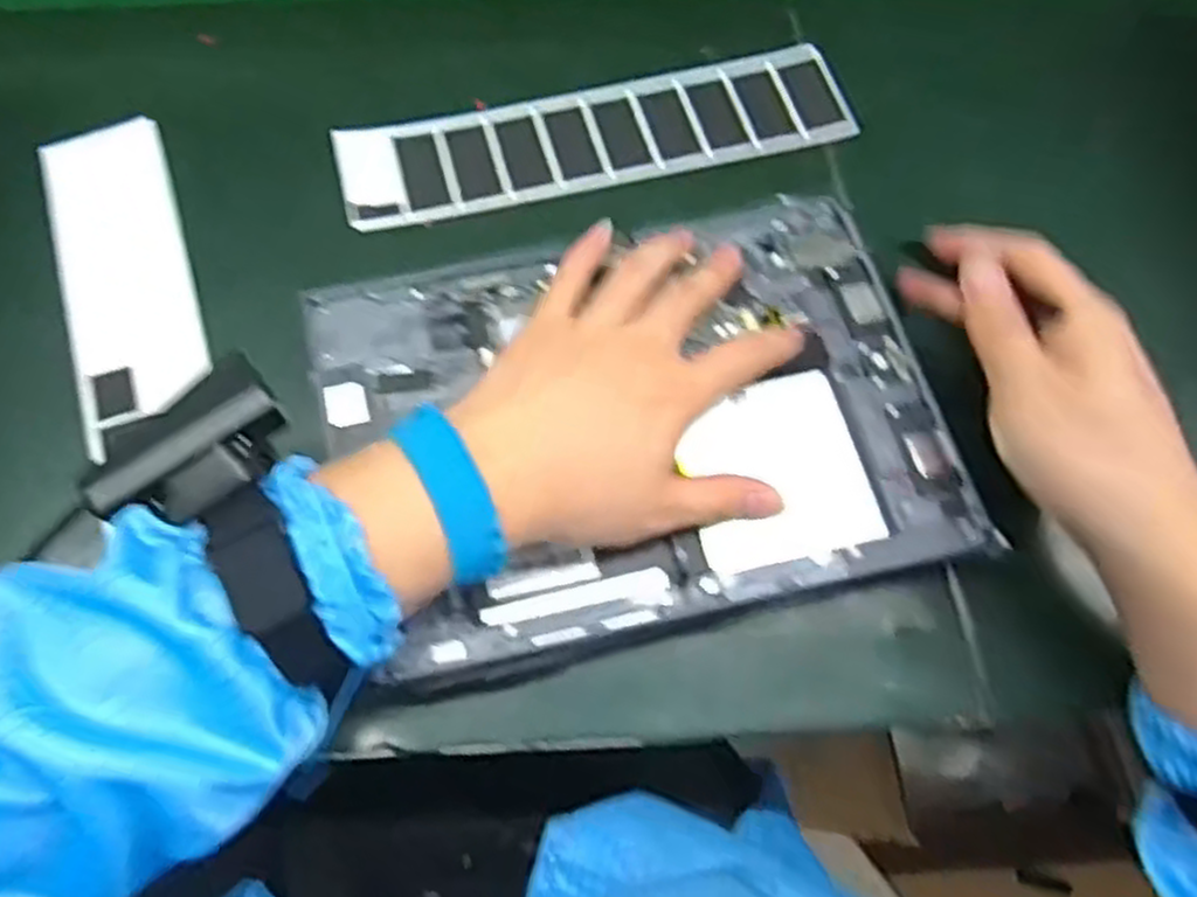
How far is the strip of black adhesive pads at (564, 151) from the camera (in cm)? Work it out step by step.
Endpoints: (339, 187), (841, 92)
Actual size ≈ 27.0 cm
Size in pixels = sqrt((841 - 339)^2 + (187 - 92)^2) = 511 px
Focal length ≈ 890 px
Distance = focal length * actual size / size in pixels = 890 * 27.0 / 511 = 47.0 cm
